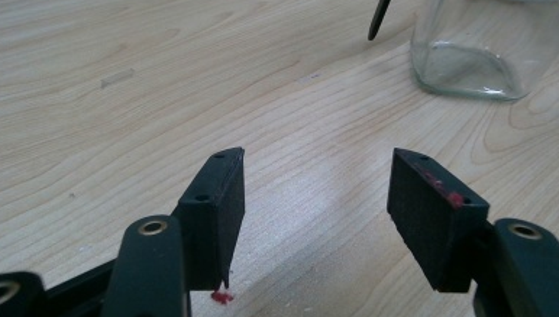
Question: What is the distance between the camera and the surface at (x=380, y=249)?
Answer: 13.2cm.

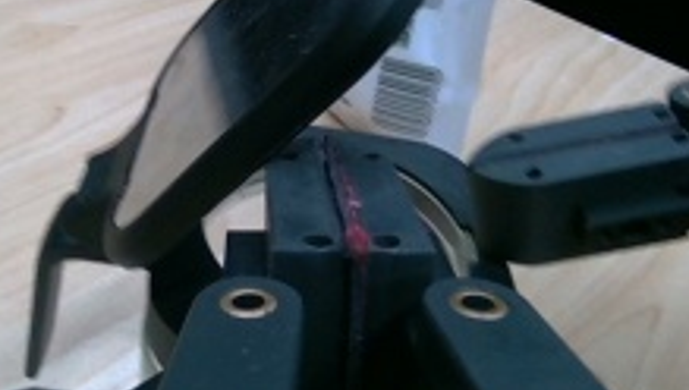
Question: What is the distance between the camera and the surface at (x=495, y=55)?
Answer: 42.0cm.

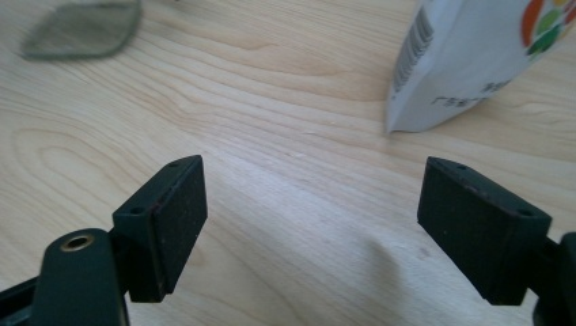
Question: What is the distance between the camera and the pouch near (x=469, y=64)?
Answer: 11.7cm.

